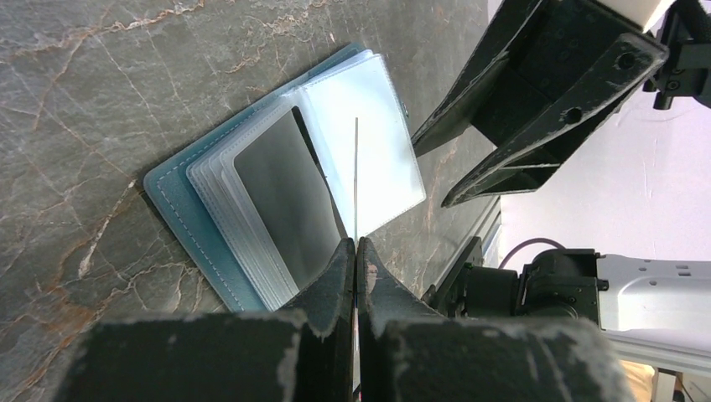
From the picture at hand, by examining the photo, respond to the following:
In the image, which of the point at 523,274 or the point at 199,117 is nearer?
the point at 199,117

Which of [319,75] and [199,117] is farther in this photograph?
[319,75]

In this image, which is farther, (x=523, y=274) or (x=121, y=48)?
(x=523, y=274)

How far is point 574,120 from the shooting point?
193 millimetres

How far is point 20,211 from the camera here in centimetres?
9.4

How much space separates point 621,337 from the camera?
2.154 feet

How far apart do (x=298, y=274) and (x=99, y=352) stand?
13.1 cm

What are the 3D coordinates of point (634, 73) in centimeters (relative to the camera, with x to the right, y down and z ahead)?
(13.3, -6.3, 17.5)

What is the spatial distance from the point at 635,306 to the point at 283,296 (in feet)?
1.110

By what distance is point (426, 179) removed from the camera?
348 mm

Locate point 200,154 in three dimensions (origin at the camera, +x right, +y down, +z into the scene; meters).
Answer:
(-0.059, -0.017, 0.132)

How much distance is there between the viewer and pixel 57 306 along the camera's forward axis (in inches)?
3.98

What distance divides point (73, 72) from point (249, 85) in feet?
0.218

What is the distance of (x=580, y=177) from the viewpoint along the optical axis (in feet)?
2.028

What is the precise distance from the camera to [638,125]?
0.556 metres

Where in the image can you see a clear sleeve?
(369, 142)

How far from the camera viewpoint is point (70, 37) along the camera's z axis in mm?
102

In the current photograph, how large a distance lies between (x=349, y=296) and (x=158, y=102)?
0.095 meters
